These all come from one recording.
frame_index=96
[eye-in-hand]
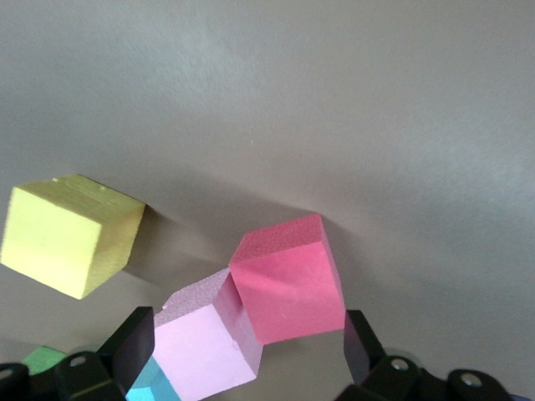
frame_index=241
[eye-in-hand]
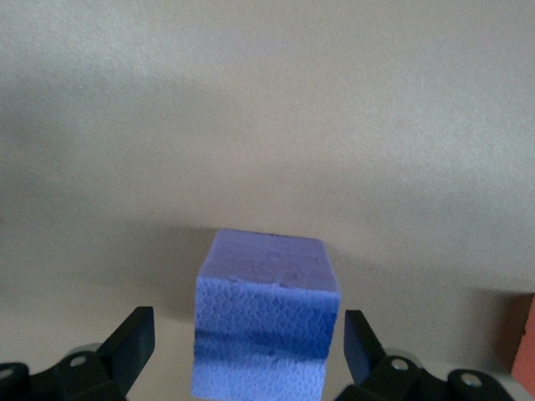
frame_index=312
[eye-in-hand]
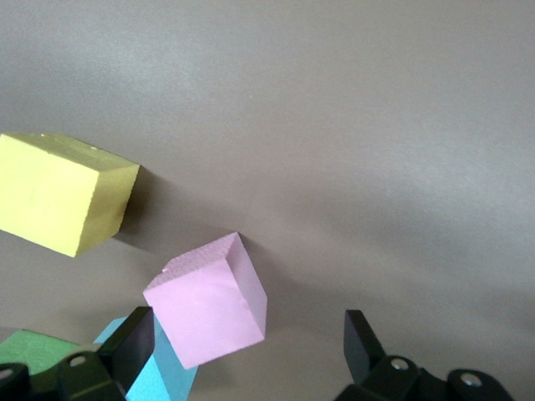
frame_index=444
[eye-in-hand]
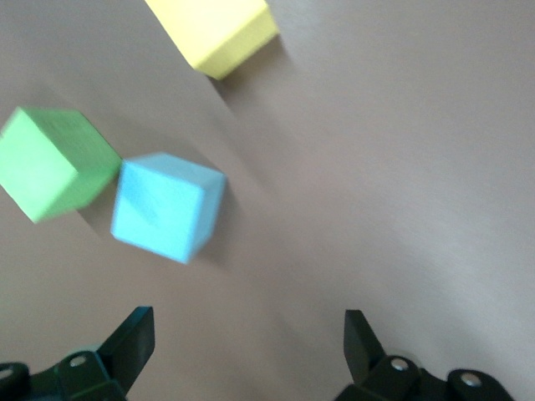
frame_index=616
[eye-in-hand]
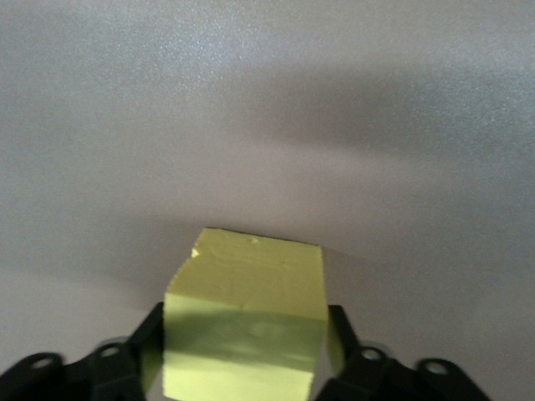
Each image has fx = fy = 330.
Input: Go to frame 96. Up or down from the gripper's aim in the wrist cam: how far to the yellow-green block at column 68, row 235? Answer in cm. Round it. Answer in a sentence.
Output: On the wrist cam picture, the yellow-green block at column 68, row 235 is away from where the fingers aim, vertically, by 4 cm up.
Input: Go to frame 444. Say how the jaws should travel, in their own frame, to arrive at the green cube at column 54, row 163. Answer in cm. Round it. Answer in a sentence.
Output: Seen from the gripper's frame, the fingertips reach the green cube at column 54, row 163 by moving 15 cm to the left, 9 cm up and 7 cm forward.
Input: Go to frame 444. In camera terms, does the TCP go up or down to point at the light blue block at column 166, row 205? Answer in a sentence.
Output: For the jaws to point directly at the light blue block at column 166, row 205, the camera frame direction is up.
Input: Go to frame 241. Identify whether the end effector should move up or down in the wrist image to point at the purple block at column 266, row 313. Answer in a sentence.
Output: In the wrist camera frame, the gripper points at the purple block at column 266, row 313 by going up.
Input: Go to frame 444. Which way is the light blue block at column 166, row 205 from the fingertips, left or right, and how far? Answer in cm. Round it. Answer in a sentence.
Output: The side offset from the fingertips to the light blue block at column 166, row 205 works out to 6 cm to the left.
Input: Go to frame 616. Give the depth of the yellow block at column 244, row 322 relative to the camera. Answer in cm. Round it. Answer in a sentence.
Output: From where the picture was taken, the yellow block at column 244, row 322 is about 12 cm away.
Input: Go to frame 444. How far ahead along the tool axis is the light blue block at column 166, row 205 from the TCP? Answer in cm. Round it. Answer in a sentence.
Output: In the gripper's forward direction, the gap from the tips to the light blue block at column 166, row 205 measures 7 cm.
